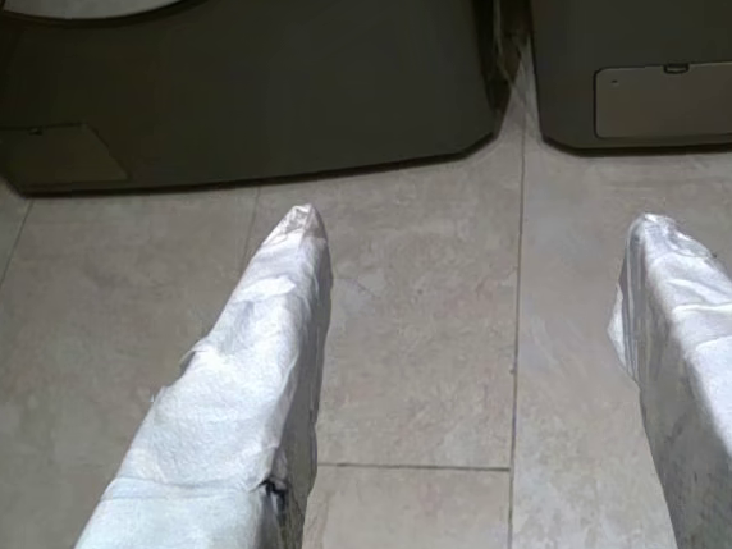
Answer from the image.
I want to know how far point (655, 110) is from the camera. Answer in centimeters. Point (655, 110) sits about 92.2 cm away.
Could you estimate how far the floor tiles seen at (412, 365) is from the camera? Answer in centimeters. That's 93.6 cm.
Taking 40 cm as the threshold, is point (155, 62) beyond it from the camera? Yes
Please give distance of point (469, 4) from the floor tiles seen at (412, 365). Answer in centimeters. I get 38.9 cm.
how far away is point (51, 252) from the camera in this shot
Answer in centimeters. About 114.6 cm.
Could you estimate how far point (392, 204) is from the camera? Answer in centimeters. About 105.3 cm from the camera.
